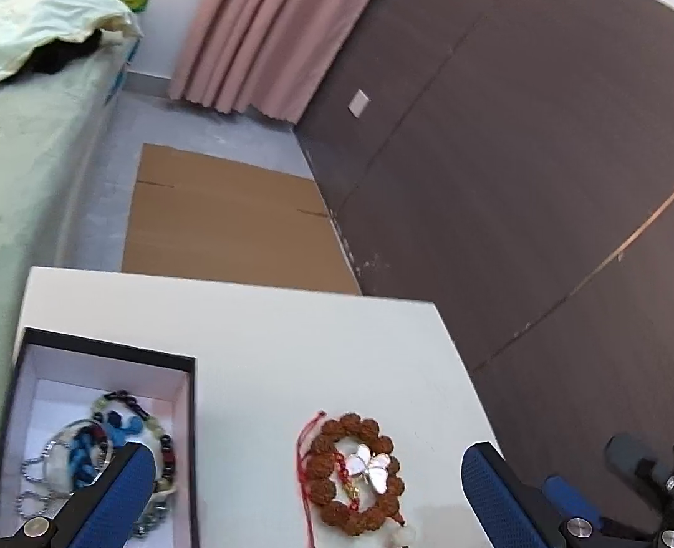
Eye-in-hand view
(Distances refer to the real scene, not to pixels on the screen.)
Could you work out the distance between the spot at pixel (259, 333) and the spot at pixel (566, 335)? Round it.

60 centimeters

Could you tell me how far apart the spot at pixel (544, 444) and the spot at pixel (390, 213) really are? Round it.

75 centimeters

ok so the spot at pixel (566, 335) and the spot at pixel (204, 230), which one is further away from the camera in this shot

The spot at pixel (204, 230)

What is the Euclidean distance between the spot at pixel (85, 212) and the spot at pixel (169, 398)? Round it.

87 centimeters

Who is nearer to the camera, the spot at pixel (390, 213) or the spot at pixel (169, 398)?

The spot at pixel (169, 398)

